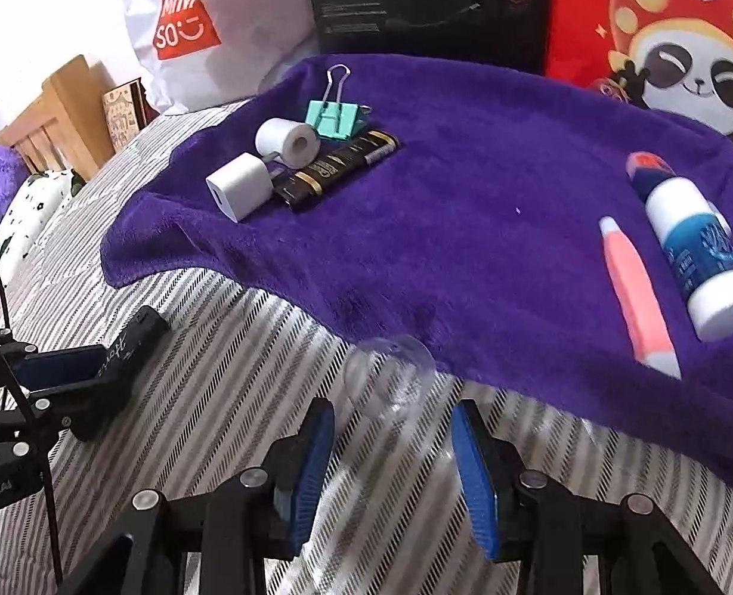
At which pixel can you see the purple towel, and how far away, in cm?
[474, 245], 16.1 cm

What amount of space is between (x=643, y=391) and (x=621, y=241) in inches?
3.37

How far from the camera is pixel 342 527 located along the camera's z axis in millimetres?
106

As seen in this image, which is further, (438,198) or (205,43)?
(205,43)

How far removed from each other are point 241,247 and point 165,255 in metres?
0.077

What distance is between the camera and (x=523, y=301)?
140 mm

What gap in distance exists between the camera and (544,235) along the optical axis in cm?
15.9

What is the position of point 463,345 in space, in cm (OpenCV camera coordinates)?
(3.0, 1.5, 11.1)

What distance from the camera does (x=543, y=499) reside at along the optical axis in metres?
0.064

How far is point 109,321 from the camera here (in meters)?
0.181

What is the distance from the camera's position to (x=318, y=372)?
0.465 feet

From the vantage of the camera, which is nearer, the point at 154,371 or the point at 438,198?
the point at 154,371

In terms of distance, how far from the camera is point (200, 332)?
0.534ft

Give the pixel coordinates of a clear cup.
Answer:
(390, 373)

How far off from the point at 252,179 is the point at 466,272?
0.399 ft

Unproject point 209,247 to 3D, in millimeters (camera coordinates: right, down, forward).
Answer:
(-73, -24, 159)

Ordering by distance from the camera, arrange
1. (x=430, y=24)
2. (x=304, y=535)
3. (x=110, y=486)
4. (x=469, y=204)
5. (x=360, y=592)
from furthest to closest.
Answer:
(x=430, y=24) → (x=469, y=204) → (x=110, y=486) → (x=360, y=592) → (x=304, y=535)

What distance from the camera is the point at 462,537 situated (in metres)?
0.097

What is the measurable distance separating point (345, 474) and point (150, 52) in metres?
0.433
